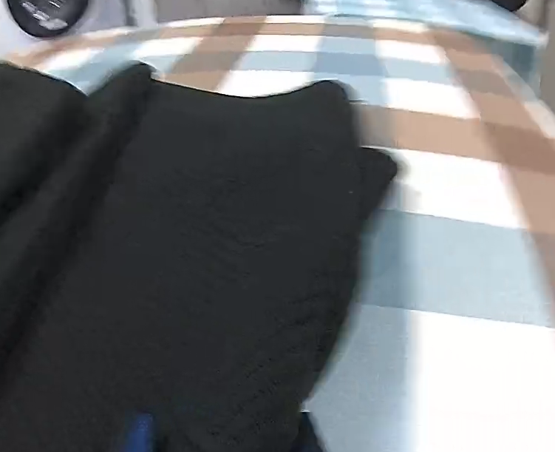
> Find the depth of the surface at (348, 49). Roughly is fine.
About 45 cm from the camera.
> Find the depth of the surface at (387, 112). Roughly is fine.
About 33 cm from the camera.
> Find the depth of the surface at (372, 75). Roughly is fine.
About 39 cm from the camera.
> Find the depth of the surface at (524, 294). Roughly is fine.
About 18 cm from the camera.
> Find the depth of the surface at (430, 379). Roughly is fine.
About 15 cm from the camera.
> Find the depth of the surface at (372, 286). Roughly is fine.
About 19 cm from the camera.
> Work out how far the surface at (455, 210) is from the camera's viewpoint. Roughly is fine.
The depth is 23 cm.
